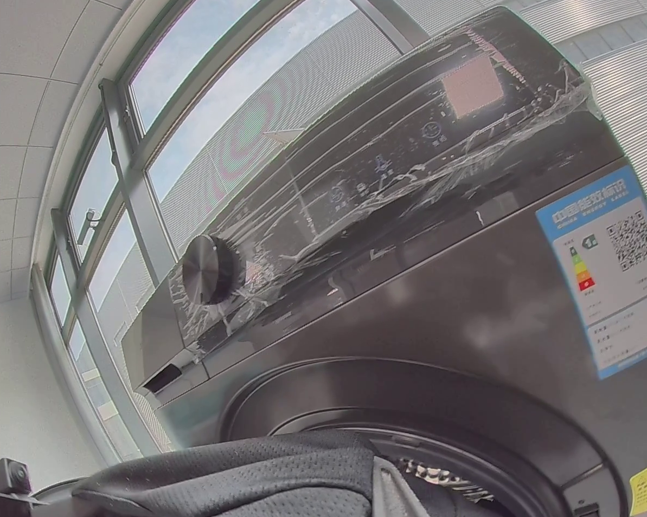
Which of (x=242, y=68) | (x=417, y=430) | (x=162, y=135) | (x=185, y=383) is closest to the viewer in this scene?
(x=417, y=430)

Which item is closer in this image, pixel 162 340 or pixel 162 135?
pixel 162 340

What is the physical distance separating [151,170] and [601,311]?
198.1 cm

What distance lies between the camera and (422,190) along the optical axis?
14.4cm

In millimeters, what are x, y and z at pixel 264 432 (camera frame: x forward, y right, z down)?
(248, -64, 172)

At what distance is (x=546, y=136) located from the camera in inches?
4.42

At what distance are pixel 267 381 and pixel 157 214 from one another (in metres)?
1.63

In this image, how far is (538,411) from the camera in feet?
0.41

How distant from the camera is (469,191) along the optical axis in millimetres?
136

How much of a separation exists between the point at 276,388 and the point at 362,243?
0.494 feet

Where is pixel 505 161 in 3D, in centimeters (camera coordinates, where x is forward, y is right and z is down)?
(12.4, 9.0, -5.3)

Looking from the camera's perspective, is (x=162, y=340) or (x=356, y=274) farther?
(x=162, y=340)

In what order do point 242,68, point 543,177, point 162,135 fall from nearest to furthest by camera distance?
point 543,177 < point 242,68 < point 162,135

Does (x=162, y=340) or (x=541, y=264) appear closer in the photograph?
(x=541, y=264)

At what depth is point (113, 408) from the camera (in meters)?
2.06

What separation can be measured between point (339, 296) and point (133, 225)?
5.561ft

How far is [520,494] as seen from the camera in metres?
0.13

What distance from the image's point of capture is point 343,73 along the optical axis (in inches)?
39.66

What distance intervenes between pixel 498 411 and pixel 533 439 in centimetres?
3.5

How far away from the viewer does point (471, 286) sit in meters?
0.14

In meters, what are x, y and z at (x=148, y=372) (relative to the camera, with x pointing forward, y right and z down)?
(0.311, -0.228, 0.135)

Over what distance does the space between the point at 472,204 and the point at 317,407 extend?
0.624 ft

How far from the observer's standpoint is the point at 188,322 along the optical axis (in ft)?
0.84
